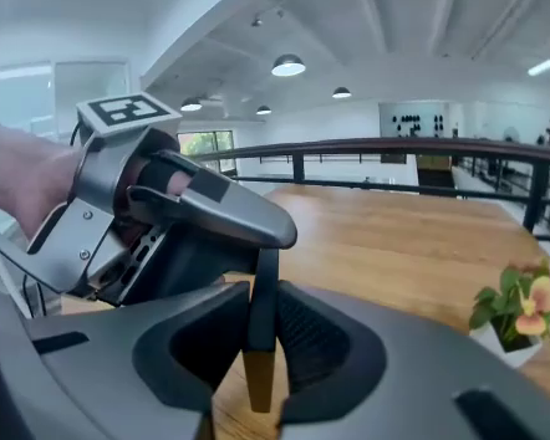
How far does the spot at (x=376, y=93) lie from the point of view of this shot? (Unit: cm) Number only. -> 433
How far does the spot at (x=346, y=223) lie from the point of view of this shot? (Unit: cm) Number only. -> 53
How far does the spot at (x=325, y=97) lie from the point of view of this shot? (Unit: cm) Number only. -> 488
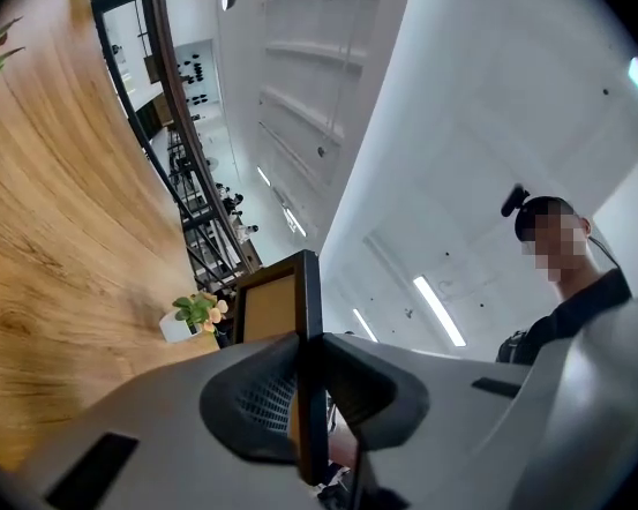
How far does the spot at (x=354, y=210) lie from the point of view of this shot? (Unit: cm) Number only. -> 231
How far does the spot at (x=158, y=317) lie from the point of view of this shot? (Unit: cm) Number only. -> 28
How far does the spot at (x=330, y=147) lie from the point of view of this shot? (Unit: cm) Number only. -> 323
